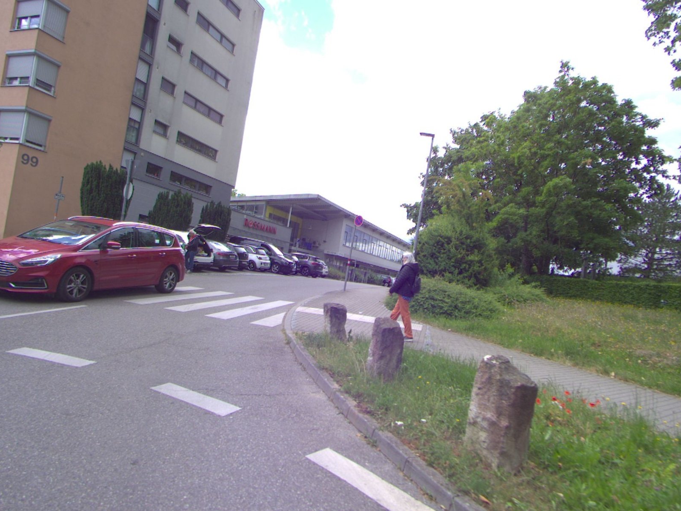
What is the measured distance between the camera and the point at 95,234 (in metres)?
8.75

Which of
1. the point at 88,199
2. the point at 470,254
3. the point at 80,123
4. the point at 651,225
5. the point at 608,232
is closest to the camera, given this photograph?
the point at 470,254

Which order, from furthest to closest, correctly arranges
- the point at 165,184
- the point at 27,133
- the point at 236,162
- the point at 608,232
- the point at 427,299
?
the point at 236,162, the point at 165,184, the point at 608,232, the point at 27,133, the point at 427,299

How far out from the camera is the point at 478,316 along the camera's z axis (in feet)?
39.3

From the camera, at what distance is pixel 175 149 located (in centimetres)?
2942

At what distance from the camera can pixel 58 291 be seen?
790 cm

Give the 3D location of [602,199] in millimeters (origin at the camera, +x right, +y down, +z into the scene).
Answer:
(16924, -3459, 27005)

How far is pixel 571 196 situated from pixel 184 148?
25198 millimetres

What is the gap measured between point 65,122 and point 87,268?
1827 cm

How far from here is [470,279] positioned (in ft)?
49.8

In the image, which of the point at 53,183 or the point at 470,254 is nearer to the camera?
the point at 470,254

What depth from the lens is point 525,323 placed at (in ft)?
36.2

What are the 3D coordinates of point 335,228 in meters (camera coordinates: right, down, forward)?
(-0.58, -3.20, 52.21)

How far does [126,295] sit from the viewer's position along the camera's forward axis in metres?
9.80

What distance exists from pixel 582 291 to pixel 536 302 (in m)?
10.1

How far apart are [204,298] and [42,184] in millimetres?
16682

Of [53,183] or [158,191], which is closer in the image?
[53,183]

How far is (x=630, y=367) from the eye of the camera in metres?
7.86

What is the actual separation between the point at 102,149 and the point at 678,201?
151 ft

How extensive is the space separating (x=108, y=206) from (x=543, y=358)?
60.6ft

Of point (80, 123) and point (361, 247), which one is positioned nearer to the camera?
point (80, 123)

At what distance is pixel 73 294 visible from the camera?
8.12 m

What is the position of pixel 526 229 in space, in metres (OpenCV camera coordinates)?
(13.32, -1.76, 29.84)
